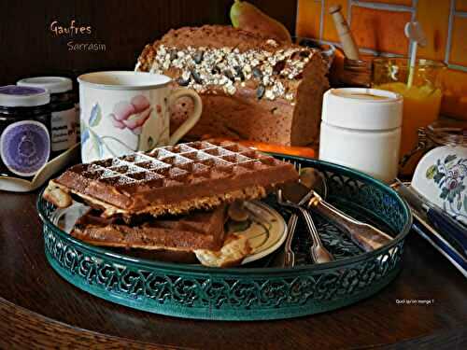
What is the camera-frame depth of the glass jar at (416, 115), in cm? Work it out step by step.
Edges: (408, 59), (401, 174)
Physical size parallel to the image plane: about 11.7 cm
Size in the image = sqrt((408 - 401)^2 + (174 - 59)^2) = 115 px
Focal length: about 1060 px
Depth = focal length * physical size / size in the image = 1060 * 11.7 / 115 = 107.8 cm
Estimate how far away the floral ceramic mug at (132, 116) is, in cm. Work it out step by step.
Edges: (79, 114), (201, 114)
Physical size parallel to the image plane: about 11.5 cm
Size in the image = 201 - 79 = 122 px
Depth = focal length * physical size / size in the image = 1060 * 11.5 / 122 = 99.9 cm
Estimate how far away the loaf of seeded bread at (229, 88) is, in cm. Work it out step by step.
Edges: (135, 70), (328, 85)
Physical size parallel to the image plane: about 20.6 cm
Size in the image = sqrt((328 - 135)^2 + (85 - 70)^2) = 194 px
Depth = focal length * physical size / size in the image = 1060 * 20.6 / 194 = 112.6 cm
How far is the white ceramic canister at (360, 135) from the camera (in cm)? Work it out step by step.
Edges: (384, 89), (384, 182)
Physical size parallel to the image plane: about 8.6 cm
Size in the image = 182 - 89 = 93 px
Depth = focal length * physical size / size in the image = 1060 * 8.6 / 93 = 98.0 cm
